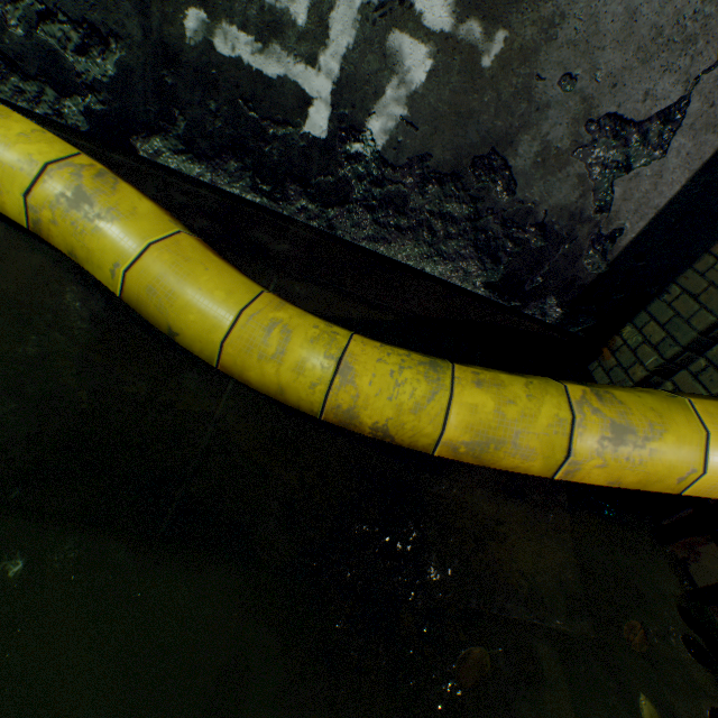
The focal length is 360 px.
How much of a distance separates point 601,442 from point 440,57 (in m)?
1.65

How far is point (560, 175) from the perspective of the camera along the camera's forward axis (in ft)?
5.62

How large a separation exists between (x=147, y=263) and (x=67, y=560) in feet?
3.50

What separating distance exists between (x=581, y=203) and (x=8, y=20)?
268cm

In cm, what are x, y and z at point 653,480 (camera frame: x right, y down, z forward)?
(113, 47, 137)

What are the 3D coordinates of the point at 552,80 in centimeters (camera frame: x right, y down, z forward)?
(80, -116, 149)

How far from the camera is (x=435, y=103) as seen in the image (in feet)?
5.16

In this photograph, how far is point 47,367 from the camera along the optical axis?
1.44m

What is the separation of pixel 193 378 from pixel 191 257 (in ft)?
1.74

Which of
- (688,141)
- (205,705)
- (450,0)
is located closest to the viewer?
(205,705)

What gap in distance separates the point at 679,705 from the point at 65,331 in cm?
314

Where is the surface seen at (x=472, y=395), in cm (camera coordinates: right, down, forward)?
(44, 14, 137)

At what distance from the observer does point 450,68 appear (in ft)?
4.90

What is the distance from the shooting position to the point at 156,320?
147 cm

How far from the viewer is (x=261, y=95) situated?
63.2 inches

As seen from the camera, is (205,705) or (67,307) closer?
(205,705)

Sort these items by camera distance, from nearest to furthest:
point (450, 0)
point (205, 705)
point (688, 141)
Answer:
point (205, 705)
point (450, 0)
point (688, 141)

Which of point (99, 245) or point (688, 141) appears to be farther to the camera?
point (688, 141)

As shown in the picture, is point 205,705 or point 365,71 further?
point 365,71

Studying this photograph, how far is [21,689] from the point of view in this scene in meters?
0.96

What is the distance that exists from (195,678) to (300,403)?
910mm

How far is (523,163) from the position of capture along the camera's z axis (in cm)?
169

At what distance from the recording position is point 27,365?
141cm
